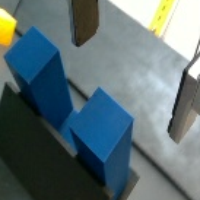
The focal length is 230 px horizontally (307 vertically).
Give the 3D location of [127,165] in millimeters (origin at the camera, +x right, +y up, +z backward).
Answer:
(24, -43, -195)

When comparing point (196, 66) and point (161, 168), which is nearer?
point (196, 66)

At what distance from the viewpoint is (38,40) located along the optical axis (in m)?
0.180

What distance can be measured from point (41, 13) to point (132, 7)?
1.055 feet

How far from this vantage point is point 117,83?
0.448 m

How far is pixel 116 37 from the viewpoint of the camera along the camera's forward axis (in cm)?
49.8

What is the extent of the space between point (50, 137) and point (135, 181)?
0.321 feet

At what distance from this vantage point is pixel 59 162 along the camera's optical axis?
0.581ft

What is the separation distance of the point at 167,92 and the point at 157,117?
49mm

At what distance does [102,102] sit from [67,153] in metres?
0.044

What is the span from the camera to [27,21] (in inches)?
20.97

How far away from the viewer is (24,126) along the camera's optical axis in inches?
7.64

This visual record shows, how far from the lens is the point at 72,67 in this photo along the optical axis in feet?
1.548

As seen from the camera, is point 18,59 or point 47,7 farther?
point 47,7

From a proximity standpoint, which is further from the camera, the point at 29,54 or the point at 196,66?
the point at 29,54

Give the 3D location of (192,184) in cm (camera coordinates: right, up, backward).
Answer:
(15.0, -10.3, -35.7)

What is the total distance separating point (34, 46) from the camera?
0.177m

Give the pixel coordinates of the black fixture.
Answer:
(54, 181)
